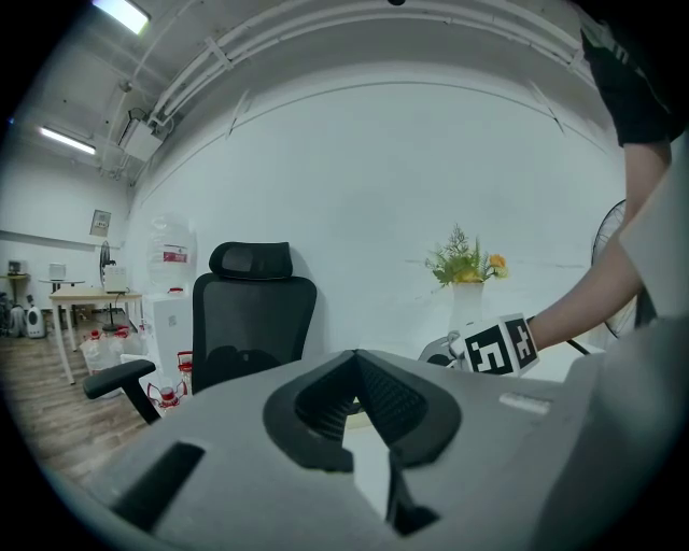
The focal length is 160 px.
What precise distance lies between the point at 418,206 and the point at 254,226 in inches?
29.21

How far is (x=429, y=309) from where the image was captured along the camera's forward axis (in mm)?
538

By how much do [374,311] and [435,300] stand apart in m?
0.225

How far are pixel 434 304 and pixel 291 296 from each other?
52.1cm

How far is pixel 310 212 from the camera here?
656mm

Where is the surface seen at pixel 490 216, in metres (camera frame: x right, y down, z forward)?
(0.557, -0.220, 0.495)

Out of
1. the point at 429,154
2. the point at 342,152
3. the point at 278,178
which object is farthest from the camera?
the point at 278,178

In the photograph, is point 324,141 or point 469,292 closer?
point 469,292

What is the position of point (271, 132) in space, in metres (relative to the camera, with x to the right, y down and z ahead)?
(-0.458, -0.850, 0.748)

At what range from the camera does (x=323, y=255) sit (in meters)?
0.634

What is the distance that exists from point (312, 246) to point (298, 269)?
0.110 meters

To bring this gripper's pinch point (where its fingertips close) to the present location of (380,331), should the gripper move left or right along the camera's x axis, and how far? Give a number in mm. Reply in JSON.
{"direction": "right", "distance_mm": 113}

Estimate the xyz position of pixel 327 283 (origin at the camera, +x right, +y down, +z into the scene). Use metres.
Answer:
(-0.077, 0.041, 0.625)

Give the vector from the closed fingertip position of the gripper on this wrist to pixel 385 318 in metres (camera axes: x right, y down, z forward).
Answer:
(0.131, 0.111, 0.461)

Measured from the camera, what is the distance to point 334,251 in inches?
24.60

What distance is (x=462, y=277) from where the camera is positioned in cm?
31.3

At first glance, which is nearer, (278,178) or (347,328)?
(347,328)

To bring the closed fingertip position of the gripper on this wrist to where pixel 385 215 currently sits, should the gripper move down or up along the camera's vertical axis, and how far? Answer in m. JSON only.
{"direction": "up", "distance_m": 0.271}

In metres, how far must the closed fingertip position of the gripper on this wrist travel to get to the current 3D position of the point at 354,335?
0.517

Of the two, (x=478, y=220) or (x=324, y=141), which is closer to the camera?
(x=478, y=220)

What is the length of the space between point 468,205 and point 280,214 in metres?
0.795

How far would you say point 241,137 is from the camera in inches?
32.01

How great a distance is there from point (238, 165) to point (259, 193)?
35.4 centimetres

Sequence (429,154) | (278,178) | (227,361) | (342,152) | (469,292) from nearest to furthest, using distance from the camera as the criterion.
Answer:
(469,292)
(227,361)
(429,154)
(342,152)
(278,178)

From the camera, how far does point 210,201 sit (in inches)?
32.61

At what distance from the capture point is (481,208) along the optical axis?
1.653 ft

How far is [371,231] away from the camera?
23.49 inches
